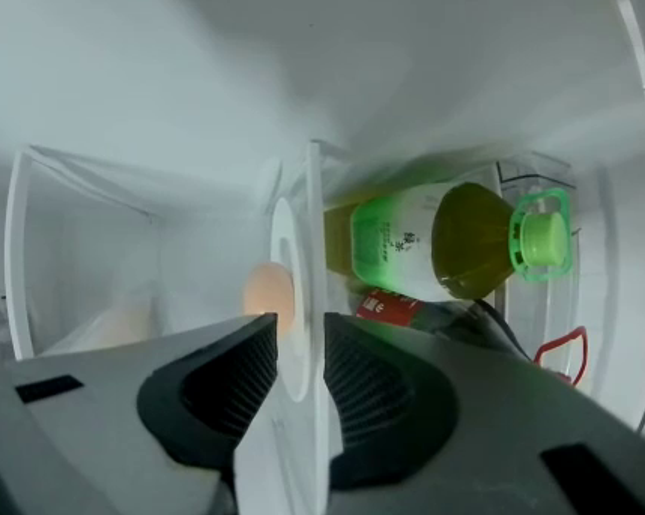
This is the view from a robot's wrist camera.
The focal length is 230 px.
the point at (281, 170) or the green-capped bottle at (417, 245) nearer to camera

the green-capped bottle at (417, 245)

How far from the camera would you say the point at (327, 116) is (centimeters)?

10 centimeters, roughly.

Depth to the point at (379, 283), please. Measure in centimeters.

Somewhere near 20 centimeters.

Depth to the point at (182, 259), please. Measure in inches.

13 inches.

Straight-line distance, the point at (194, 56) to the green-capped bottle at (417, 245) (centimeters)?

About 16 centimeters apart.

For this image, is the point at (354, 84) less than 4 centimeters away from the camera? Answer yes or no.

No.

